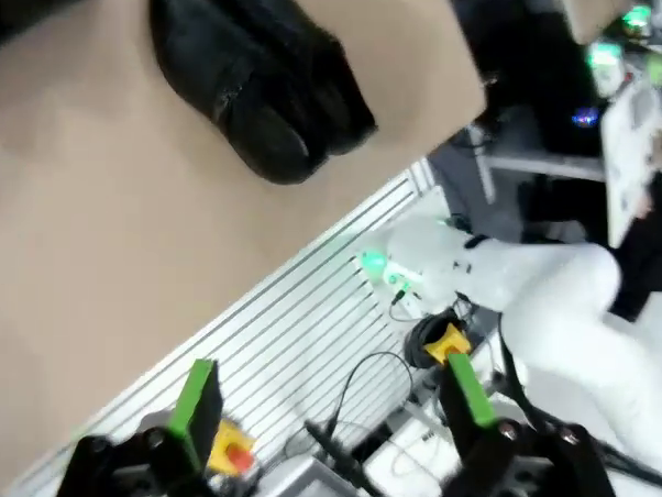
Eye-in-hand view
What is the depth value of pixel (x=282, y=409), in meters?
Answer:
That's 0.721 meters.
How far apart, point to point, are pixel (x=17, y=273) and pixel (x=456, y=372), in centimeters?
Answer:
~41.9 centimeters
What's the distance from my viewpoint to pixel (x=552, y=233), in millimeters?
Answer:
2301 millimeters, roughly.
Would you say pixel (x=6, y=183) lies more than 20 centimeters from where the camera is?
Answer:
yes
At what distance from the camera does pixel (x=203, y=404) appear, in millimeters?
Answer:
Close to 117 millimeters.
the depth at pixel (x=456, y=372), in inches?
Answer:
I'd estimate 4.8 inches.
